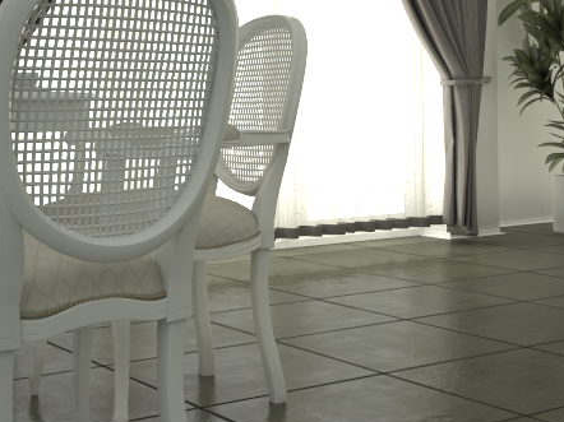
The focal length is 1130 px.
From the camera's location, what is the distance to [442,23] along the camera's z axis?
6219mm

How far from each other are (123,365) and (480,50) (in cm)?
428

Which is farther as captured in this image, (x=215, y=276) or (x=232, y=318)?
(x=215, y=276)

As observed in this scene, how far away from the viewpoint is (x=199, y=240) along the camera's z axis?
112 inches

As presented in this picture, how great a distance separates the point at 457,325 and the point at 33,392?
157 centimetres

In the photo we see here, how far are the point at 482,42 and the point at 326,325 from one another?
2958 millimetres

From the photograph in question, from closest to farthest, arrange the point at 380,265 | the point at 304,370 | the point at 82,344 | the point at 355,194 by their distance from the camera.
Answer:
1. the point at 82,344
2. the point at 304,370
3. the point at 380,265
4. the point at 355,194

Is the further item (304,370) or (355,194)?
(355,194)

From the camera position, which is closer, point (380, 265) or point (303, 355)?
point (303, 355)

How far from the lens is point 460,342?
12.5ft

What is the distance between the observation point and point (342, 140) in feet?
20.1

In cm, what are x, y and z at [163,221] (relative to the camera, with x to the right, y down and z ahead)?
(-20, 2, 195)

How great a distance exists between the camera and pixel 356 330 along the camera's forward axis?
4036mm

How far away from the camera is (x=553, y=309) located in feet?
14.4

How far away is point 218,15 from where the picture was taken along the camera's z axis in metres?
1.94

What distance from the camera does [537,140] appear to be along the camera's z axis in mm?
7517

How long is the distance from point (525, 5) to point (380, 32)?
1380 millimetres

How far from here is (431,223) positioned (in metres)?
6.63

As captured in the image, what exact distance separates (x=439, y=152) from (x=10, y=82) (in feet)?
16.6

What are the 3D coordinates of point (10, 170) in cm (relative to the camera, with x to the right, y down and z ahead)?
(-41, -6, 174)

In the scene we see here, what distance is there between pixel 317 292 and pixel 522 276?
1025 millimetres

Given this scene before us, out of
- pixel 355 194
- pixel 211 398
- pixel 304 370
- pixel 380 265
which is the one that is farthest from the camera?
pixel 355 194

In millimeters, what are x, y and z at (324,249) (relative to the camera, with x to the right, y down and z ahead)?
(241, 210, 6351)
